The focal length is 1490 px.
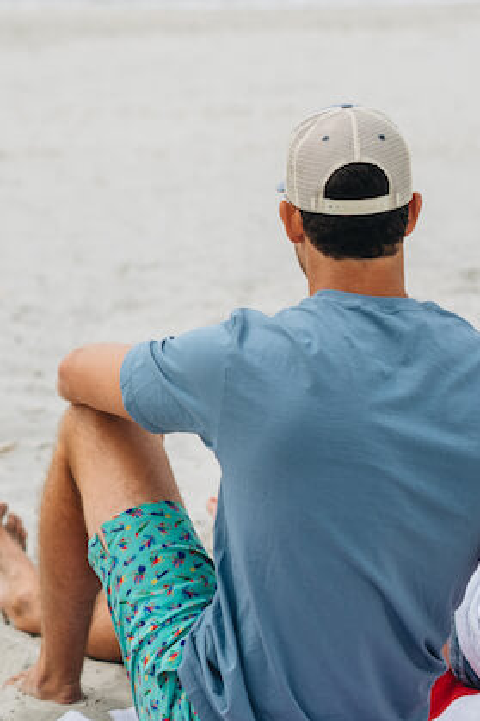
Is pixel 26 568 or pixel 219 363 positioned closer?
pixel 219 363

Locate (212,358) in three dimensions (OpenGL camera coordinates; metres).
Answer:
(-0.04, 0.00, -2.14)

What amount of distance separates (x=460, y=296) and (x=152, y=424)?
3681 millimetres

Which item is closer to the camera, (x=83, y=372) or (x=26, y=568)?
(x=83, y=372)

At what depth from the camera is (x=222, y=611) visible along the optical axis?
7.73ft

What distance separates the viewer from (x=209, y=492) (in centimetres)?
426

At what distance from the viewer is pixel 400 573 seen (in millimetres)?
2257

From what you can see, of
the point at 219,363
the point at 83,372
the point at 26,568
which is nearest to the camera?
the point at 219,363

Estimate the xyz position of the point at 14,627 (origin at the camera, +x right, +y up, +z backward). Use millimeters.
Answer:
(-519, -610, -3476)

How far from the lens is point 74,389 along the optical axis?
2584 millimetres

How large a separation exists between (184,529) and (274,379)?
0.61 m

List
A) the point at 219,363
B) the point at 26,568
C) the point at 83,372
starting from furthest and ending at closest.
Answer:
1. the point at 26,568
2. the point at 83,372
3. the point at 219,363

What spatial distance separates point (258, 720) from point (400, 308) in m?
0.70

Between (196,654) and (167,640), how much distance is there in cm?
10

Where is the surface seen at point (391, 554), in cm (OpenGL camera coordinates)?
(22, -28, -224)

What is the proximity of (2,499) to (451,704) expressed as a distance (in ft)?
5.77

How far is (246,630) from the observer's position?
7.60 feet

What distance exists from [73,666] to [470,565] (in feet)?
3.50

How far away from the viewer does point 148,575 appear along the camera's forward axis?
2.59 meters

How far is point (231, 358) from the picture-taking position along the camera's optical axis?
2133mm

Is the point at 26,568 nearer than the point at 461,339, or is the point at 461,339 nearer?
the point at 461,339

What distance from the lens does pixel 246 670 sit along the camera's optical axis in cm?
234

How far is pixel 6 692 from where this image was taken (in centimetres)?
312
